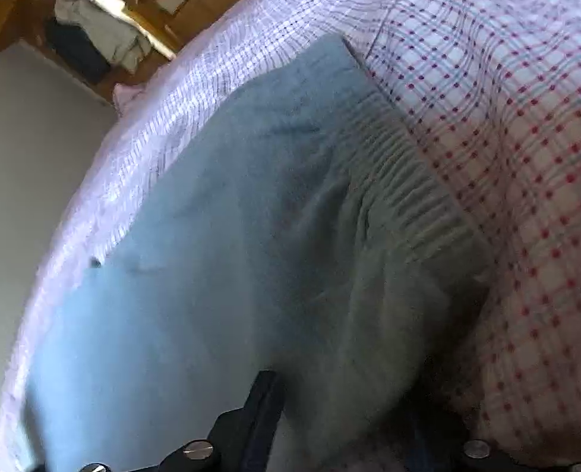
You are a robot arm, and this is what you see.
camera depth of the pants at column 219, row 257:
14.9 centimetres
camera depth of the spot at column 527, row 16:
9.3 centimetres
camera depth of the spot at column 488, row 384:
7.8 centimetres
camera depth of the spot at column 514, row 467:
5.4 centimetres
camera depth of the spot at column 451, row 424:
7.4 centimetres
